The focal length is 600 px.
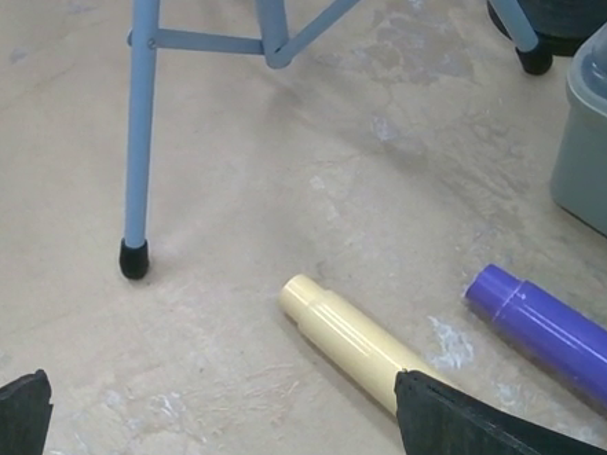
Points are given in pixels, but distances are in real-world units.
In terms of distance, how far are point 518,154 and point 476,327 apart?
12.6cm

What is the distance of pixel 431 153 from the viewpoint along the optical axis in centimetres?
41.9

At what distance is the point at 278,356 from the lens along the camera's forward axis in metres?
0.357

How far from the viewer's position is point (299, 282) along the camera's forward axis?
35.2 cm

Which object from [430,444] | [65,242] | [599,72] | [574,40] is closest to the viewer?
[430,444]

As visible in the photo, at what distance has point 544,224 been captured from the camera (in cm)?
38.6

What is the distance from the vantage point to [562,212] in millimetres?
389

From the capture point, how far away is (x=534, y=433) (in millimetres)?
100

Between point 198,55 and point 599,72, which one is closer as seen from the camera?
point 599,72

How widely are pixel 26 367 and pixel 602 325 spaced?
346 mm

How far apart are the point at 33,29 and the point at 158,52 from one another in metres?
0.134

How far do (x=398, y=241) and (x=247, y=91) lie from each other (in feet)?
0.558

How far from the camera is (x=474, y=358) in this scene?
0.349 metres

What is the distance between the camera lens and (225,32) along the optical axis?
496mm

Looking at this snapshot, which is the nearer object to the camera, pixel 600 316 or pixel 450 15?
pixel 600 316

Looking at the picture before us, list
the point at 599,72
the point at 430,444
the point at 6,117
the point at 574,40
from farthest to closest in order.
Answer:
1. the point at 6,117
2. the point at 574,40
3. the point at 599,72
4. the point at 430,444

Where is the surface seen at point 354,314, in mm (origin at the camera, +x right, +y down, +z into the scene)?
(27, 48, 338)

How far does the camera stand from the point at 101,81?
1.582 feet

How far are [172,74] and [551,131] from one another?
0.926 ft

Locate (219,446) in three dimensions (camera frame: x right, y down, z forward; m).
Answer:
(-0.048, 0.125, 0.335)

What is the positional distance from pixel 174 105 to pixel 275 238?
147mm

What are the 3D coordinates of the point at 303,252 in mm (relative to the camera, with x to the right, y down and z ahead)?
(-1, 16, 390)
